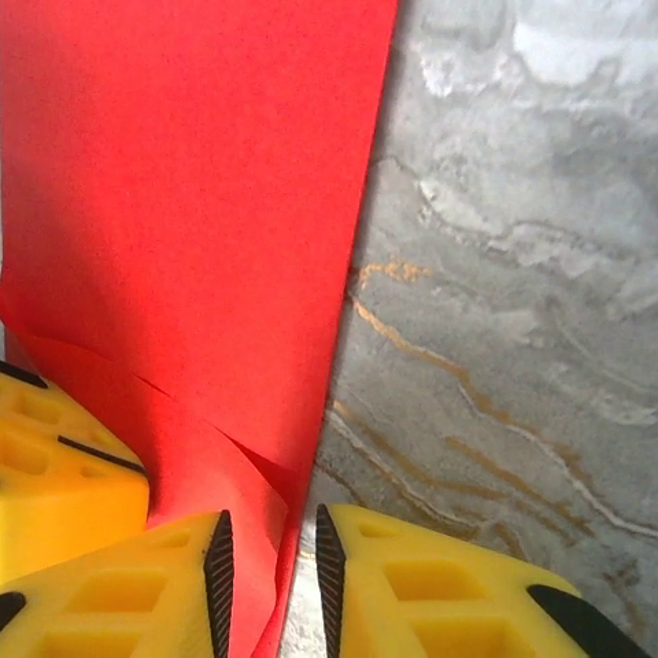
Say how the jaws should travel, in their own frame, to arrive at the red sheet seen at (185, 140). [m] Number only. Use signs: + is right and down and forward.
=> (-0.016, -0.062, 0.032)
